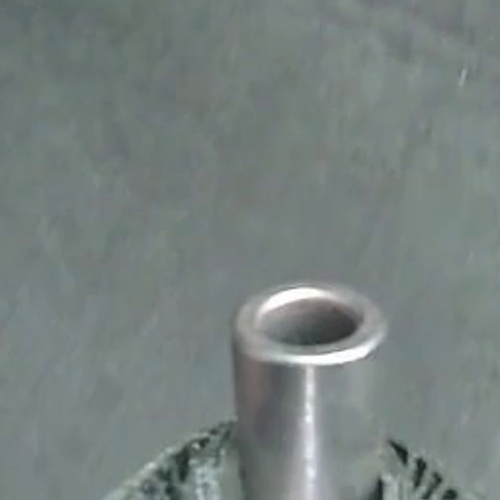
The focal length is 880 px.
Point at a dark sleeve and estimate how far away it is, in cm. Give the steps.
Position in the image: (311, 428)
Edges: (236, 430), (381, 438)
Size in pixels = √((381 − 236)² + (438 − 430)²) = 145 px
Real size ≈ 1.9 cm
Depth = focal length × real size ÷ size in pixels = 880 × 1.9 ÷ 145 = 11.5 cm
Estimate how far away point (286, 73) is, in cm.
21.8
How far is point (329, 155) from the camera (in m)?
0.221
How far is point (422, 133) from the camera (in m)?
0.223
